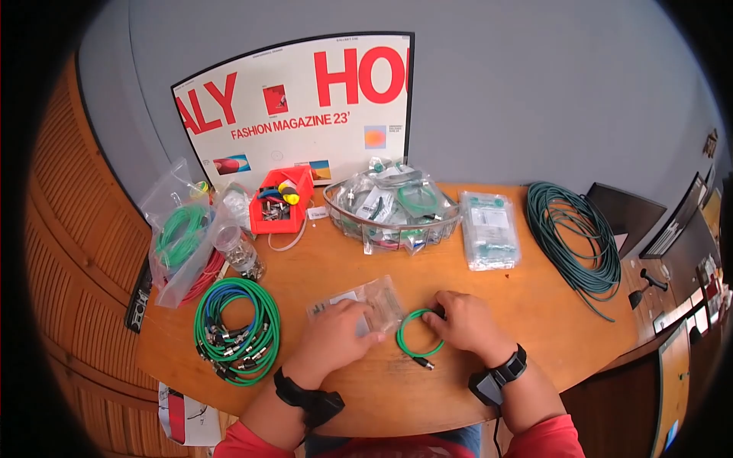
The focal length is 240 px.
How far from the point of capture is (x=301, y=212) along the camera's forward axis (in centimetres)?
51.0

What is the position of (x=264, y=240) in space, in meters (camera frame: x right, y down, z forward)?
(-0.288, 0.023, 0.520)

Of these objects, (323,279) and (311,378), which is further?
(323,279)

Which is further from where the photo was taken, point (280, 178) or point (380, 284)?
point (280, 178)

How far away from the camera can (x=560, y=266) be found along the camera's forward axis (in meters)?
0.457

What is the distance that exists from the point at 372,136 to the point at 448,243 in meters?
0.306

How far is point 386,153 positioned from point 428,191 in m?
0.150

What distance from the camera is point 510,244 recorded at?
48.3 centimetres

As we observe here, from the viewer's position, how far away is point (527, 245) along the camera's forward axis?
0.515 m

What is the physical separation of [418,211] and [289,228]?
0.273 metres

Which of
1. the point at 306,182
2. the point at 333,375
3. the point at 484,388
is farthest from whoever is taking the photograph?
the point at 306,182

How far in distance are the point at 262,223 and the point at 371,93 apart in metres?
0.378

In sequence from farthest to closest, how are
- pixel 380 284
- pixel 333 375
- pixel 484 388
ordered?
pixel 380 284
pixel 333 375
pixel 484 388

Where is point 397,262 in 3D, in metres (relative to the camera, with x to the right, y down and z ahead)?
(0.030, 0.068, 0.490)

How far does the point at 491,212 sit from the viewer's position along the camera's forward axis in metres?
0.539

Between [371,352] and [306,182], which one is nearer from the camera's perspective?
[371,352]

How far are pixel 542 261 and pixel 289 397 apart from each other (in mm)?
598

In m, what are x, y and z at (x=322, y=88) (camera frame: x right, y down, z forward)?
(-0.127, -0.301, 0.420)

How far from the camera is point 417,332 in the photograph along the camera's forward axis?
38.6cm

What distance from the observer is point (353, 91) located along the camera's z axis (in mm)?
433

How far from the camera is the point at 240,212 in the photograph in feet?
1.664

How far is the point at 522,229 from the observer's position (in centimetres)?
54.5

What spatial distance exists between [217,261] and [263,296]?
0.541ft
